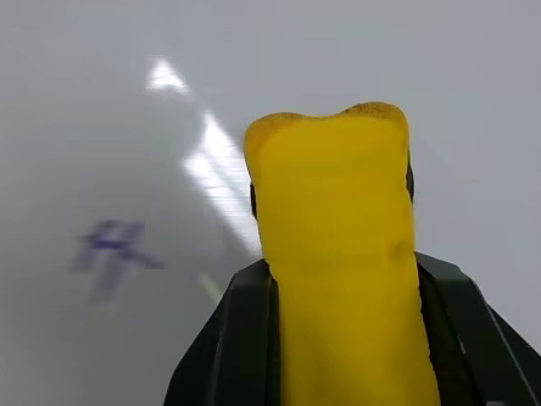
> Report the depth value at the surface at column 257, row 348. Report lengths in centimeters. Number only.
6.6
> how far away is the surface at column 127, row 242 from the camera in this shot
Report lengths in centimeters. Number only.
11.8
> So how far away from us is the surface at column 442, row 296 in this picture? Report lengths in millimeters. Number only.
72
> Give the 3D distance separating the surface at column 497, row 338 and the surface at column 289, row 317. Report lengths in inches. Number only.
1.2
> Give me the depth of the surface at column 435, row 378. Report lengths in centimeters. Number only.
7.0
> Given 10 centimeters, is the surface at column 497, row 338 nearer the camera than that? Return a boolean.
true
